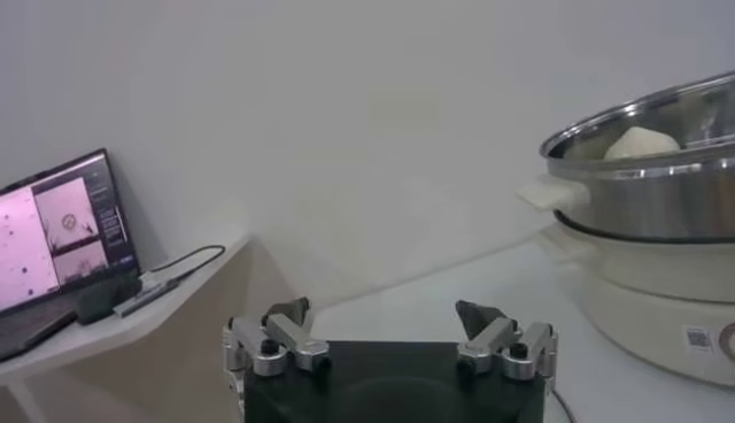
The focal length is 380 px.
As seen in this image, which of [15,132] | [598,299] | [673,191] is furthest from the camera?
[15,132]

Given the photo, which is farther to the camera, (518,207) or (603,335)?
(518,207)

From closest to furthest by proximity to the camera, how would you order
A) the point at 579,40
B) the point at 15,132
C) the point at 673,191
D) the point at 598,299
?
1. the point at 673,191
2. the point at 598,299
3. the point at 579,40
4. the point at 15,132

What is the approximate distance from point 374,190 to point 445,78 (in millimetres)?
233

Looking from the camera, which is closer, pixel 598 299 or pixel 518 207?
pixel 598 299

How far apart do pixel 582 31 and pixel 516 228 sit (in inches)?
13.81

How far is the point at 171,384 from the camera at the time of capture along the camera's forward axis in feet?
2.76

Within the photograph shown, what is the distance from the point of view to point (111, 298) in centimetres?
50.9

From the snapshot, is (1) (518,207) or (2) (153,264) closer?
(1) (518,207)

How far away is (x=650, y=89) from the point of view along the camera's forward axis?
24.97 inches

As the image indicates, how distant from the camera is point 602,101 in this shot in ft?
2.13

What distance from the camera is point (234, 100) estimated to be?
0.69 m

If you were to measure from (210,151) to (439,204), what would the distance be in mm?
444

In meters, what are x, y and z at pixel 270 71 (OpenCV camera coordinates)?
(-0.176, -0.252, 0.673)

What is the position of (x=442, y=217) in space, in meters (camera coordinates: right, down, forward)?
(0.139, 0.009, 0.717)

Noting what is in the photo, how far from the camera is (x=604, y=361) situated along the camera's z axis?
40.1cm

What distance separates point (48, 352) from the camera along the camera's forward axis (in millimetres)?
444

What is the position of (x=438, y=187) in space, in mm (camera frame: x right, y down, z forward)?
(128, -47, 705)

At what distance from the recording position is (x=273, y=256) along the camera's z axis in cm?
75.6

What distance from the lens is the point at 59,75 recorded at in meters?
0.70

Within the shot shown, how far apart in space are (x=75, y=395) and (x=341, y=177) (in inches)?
31.81

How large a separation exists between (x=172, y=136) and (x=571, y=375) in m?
0.74

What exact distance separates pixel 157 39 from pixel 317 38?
28.9 cm
